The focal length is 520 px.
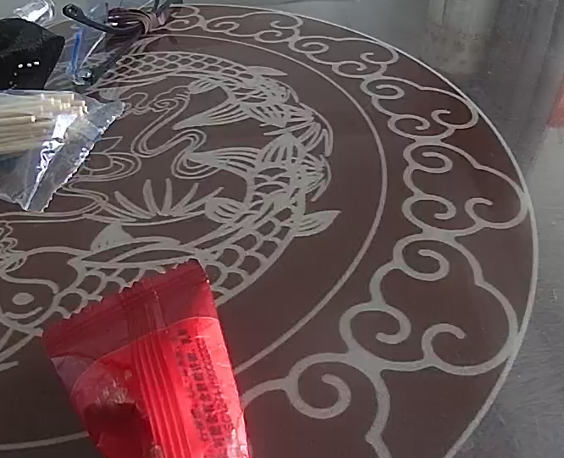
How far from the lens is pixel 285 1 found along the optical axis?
31.5cm

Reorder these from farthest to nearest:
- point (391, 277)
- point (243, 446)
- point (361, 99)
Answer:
point (361, 99) → point (391, 277) → point (243, 446)

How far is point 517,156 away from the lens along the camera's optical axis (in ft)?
0.658

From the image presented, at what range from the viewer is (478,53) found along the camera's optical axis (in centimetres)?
27.2

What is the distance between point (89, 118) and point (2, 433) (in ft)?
0.398

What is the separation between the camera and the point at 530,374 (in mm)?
129

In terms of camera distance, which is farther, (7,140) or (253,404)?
(7,140)

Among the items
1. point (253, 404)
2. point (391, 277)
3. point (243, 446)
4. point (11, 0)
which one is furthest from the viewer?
point (11, 0)

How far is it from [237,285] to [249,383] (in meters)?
0.032

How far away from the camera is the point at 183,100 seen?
0.224 meters

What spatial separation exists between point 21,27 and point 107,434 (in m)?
0.193

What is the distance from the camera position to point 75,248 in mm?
160

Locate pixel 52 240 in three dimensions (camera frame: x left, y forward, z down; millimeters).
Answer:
(76, 163, 2)

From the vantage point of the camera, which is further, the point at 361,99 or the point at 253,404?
the point at 361,99

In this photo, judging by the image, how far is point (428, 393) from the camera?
4.93 inches

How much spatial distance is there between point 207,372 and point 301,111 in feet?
0.463

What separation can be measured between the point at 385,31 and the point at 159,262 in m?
0.202

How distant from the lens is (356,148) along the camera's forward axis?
0.198 metres

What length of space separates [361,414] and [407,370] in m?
0.018

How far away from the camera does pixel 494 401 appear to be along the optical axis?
4.84 inches

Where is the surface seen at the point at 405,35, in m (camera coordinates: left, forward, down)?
(-0.070, 0.281, -0.113)

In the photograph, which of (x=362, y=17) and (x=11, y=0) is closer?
(x=362, y=17)

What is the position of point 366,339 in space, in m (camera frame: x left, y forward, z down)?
(-0.023, 0.137, 0.029)
